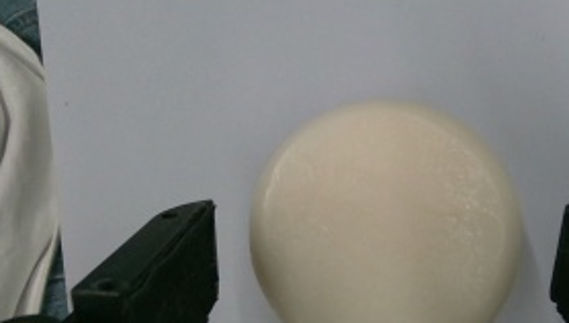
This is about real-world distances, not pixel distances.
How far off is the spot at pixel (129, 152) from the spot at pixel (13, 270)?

~13.1 centimeters

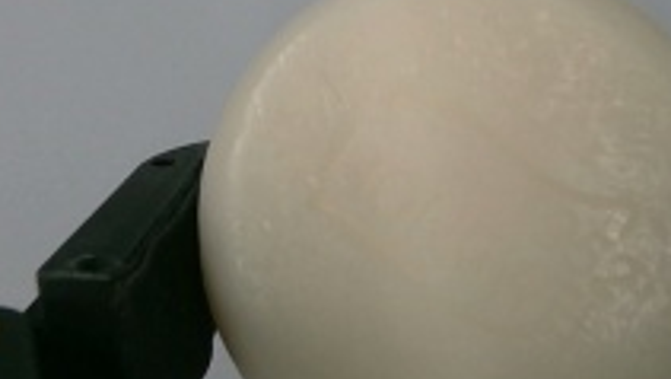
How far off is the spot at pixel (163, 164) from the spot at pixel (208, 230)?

~1.8 centimeters

